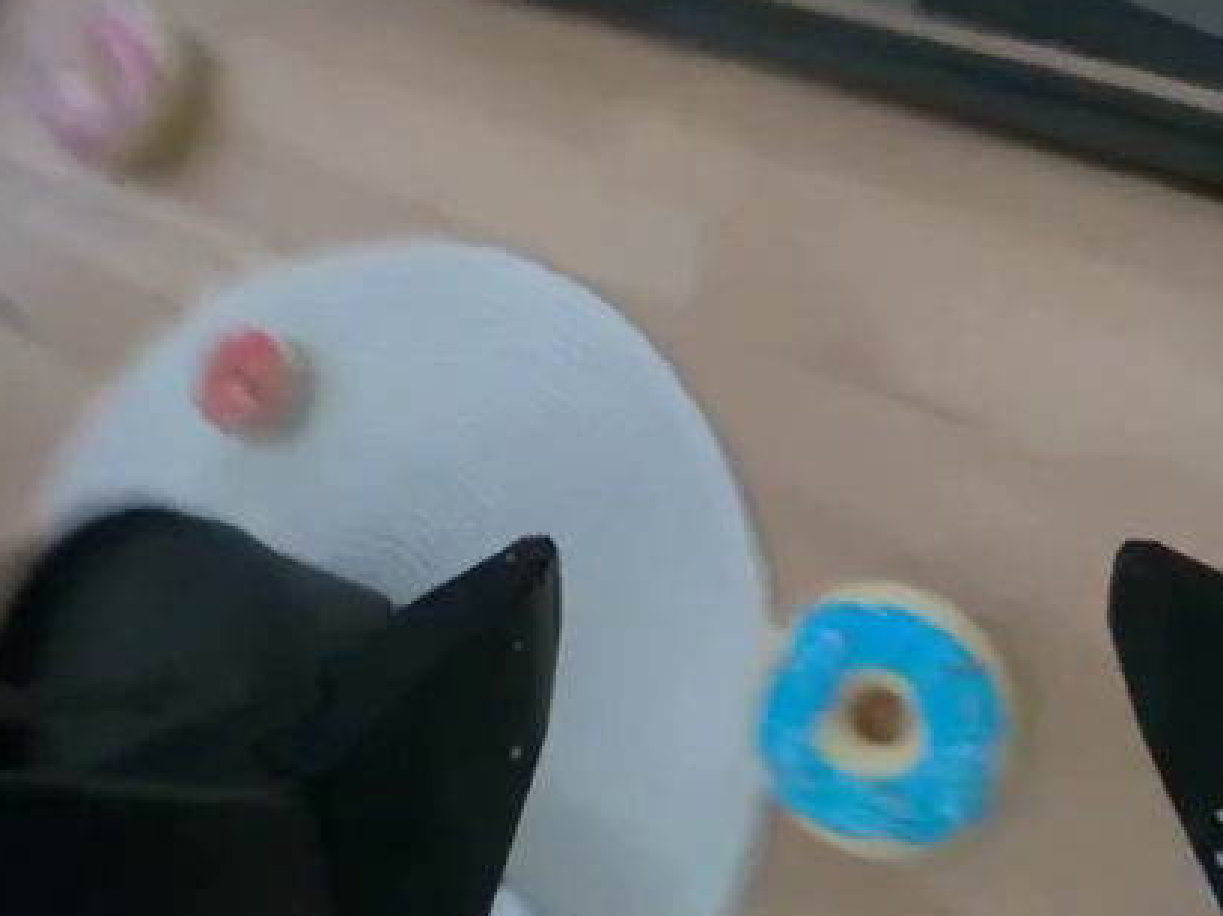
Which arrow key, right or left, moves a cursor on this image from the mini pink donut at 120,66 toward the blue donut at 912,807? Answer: Right.
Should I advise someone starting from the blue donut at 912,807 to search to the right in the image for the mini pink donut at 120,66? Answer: No.
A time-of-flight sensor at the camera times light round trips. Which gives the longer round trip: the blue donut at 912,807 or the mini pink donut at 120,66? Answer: The mini pink donut.
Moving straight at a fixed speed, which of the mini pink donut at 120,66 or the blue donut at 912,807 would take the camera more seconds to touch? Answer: The mini pink donut.
